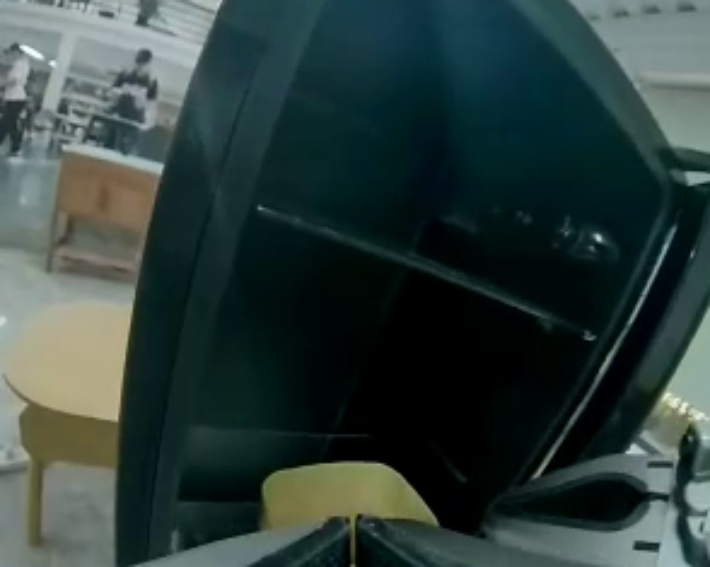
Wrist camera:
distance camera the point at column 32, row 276 1649 millimetres
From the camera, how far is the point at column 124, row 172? 1827 millimetres
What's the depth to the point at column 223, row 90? 125 millimetres
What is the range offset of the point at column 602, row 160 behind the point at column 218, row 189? 150 millimetres
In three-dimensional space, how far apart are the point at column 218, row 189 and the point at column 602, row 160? 316 millimetres
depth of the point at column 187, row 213 134 millimetres
